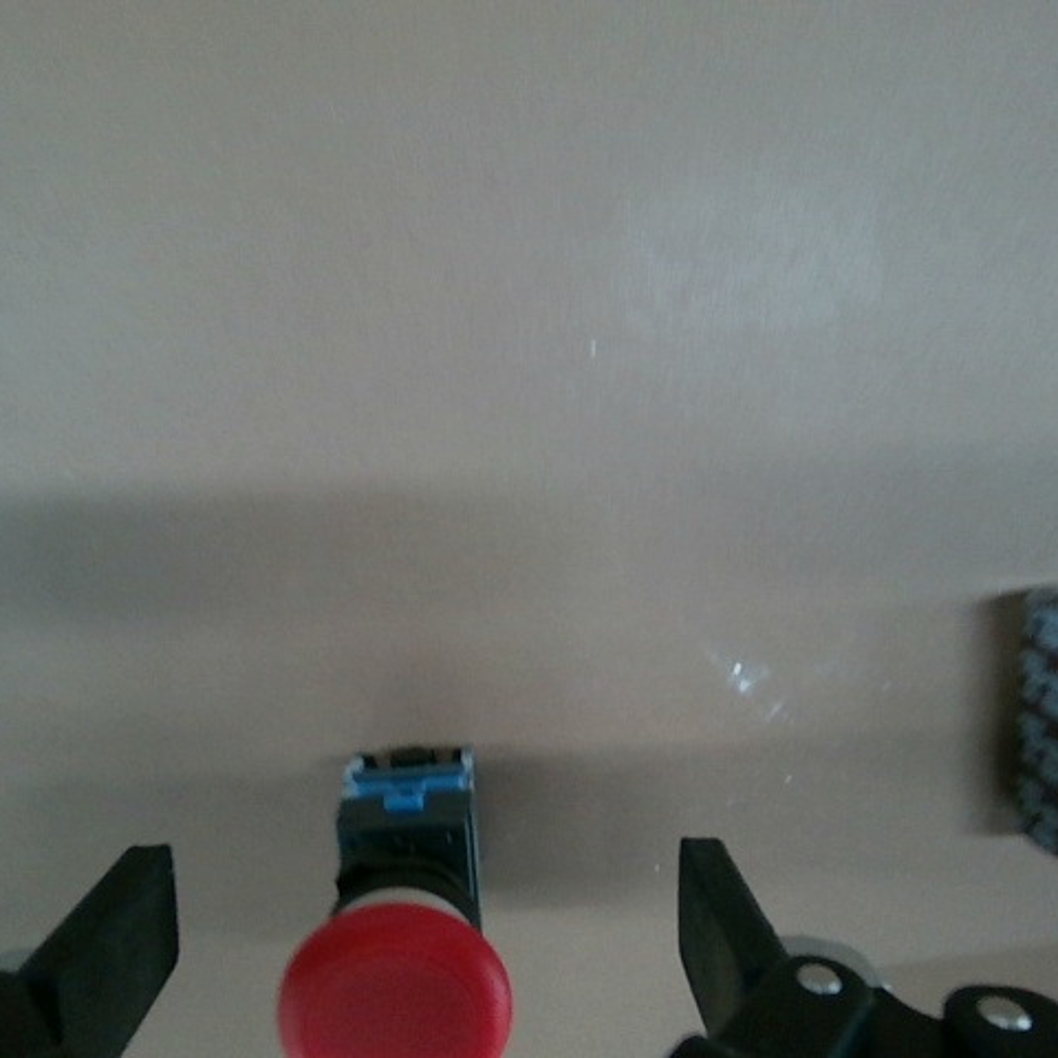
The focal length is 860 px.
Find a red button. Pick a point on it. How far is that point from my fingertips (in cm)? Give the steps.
Where the fingertips would meet: at (431, 861), depth ≈ 16.4 cm
Red button: at (393, 979), depth ≈ 13.6 cm
Forward = object depth − fingertip depth = 13.6 − 16.4 = -2.8 cm
Right of the fingertips ≈ -0.4 cm
Down from the fingertips ≈ 0.8 cm
Total distance = √(forward² + right² + down²) = √((-2.8)² + (-0.4)² + 0.8²) = 2.9 cm
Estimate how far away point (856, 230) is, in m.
0.20
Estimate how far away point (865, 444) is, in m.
0.20
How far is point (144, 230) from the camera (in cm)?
19.1
